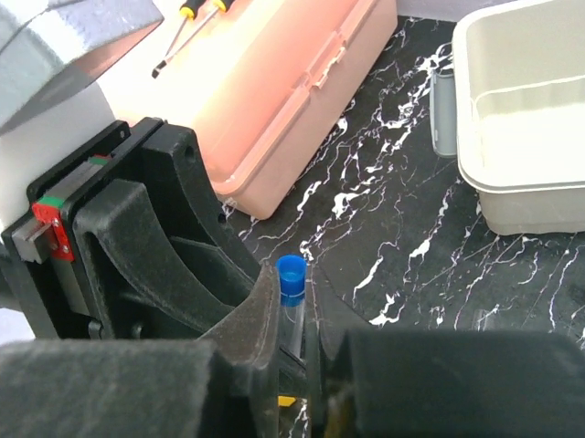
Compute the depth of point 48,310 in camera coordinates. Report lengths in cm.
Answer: 12.9
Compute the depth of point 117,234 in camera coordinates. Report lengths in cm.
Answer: 11.4
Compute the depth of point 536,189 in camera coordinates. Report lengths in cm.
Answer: 29.8
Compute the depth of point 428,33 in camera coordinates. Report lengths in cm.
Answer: 61.4
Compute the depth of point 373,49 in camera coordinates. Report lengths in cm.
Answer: 59.7
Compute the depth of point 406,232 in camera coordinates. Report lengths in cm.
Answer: 47.4
